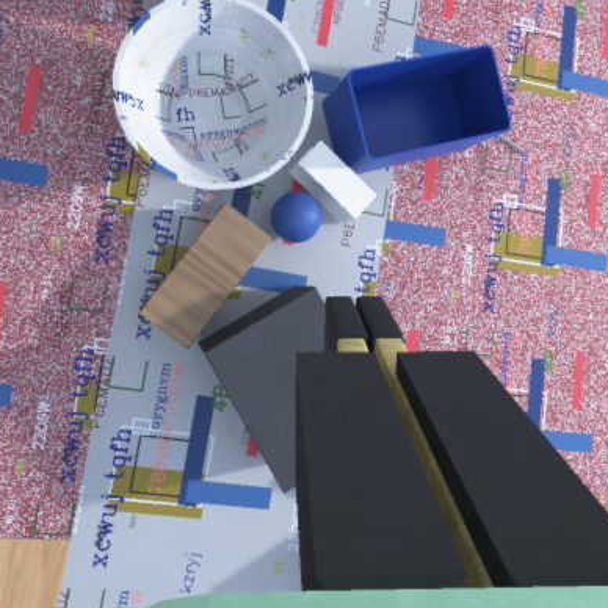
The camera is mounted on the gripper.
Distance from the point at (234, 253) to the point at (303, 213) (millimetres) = 59 millimetres
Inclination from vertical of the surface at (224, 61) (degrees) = 31 deg
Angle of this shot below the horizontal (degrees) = 76 deg
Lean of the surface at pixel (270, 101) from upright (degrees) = 31 deg
